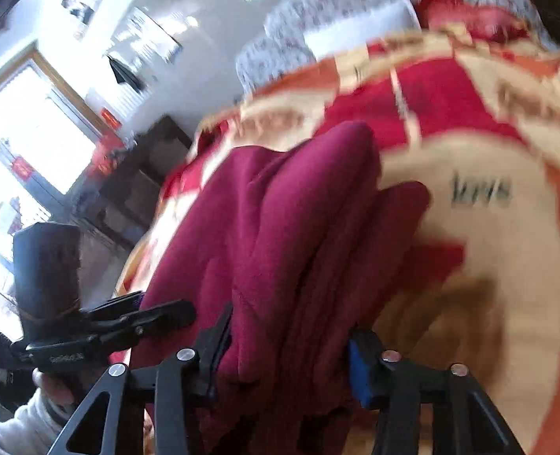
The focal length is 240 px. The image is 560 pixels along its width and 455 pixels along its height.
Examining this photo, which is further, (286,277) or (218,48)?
(218,48)

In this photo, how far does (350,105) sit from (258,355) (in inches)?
15.28

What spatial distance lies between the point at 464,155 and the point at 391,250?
14.1 cm

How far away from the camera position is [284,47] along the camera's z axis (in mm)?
759

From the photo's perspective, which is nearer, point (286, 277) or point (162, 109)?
point (286, 277)

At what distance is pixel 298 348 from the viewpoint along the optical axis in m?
0.086

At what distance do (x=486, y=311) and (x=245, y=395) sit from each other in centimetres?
15.8

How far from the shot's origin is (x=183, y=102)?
150.1cm

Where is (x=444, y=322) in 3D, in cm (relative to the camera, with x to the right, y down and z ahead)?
(11.4, 6.4, 12.9)

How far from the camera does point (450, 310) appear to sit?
130 millimetres

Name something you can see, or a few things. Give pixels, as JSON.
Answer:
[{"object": "floral cushion", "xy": [298, 17]}]

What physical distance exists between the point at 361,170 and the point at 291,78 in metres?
0.505

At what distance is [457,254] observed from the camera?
5.60 inches

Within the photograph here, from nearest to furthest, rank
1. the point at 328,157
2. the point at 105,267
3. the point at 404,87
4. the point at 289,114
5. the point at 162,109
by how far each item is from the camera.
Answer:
the point at 328,157 < the point at 404,87 < the point at 289,114 < the point at 162,109 < the point at 105,267

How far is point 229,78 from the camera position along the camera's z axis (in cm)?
125.8

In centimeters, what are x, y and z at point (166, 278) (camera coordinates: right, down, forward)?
(-8.3, 3.6, 16.1)

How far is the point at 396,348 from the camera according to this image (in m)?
0.140

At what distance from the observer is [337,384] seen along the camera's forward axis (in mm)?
84
